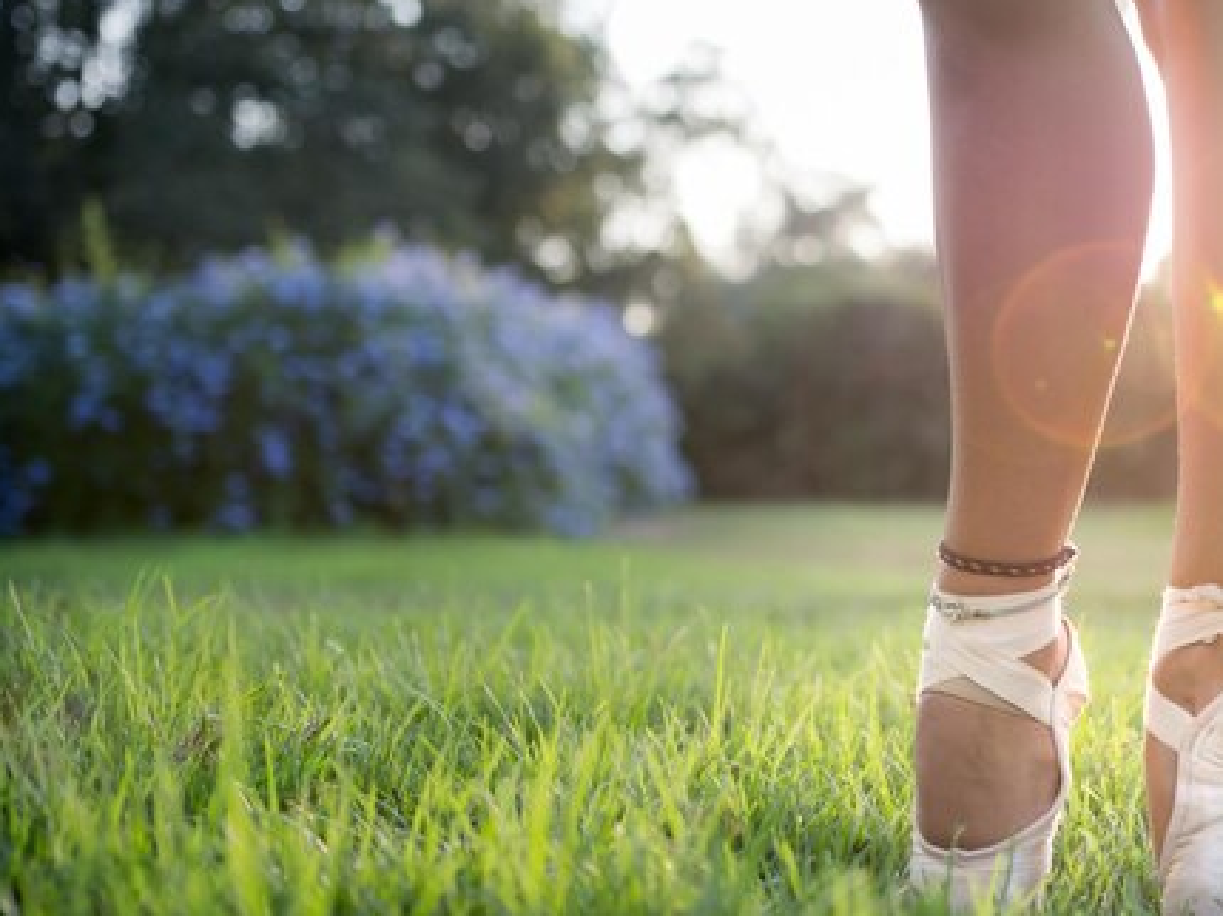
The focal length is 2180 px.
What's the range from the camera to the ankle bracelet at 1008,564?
The ankle bracelet at 1008,564 sits about 1.209 meters away.
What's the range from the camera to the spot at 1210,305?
The spot at 1210,305 sits about 1.247 meters away.
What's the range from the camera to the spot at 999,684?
The spot at 999,684 sits about 1.208 meters away.
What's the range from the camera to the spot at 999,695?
The spot at 999,695 sits about 1.207 meters away.
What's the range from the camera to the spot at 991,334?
The spot at 991,334 sits about 1.185 meters away.
